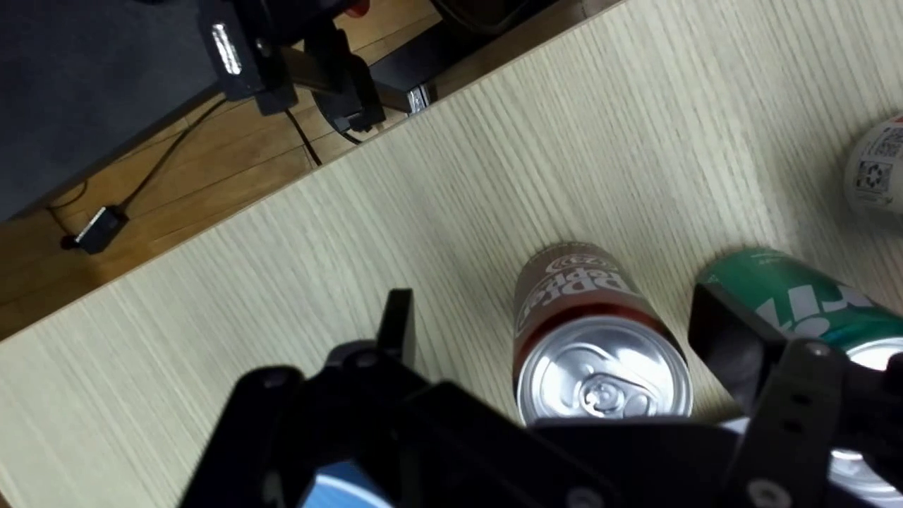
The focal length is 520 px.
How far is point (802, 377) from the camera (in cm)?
10.6
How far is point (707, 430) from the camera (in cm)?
9.6
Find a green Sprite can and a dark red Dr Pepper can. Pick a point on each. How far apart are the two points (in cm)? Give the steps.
Green Sprite can: at (803, 296), depth ≈ 18.6 cm
Dark red Dr Pepper can: at (578, 296), depth ≈ 17.2 cm
Offset across the image ≈ 8.4 cm
Depth offset = 18.6 − 17.2 = 1.4 cm
Distance = √(offset across the image² + depth offset²) = √(8.4² + 1.4²) = 8.5 cm
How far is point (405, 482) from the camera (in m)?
0.100
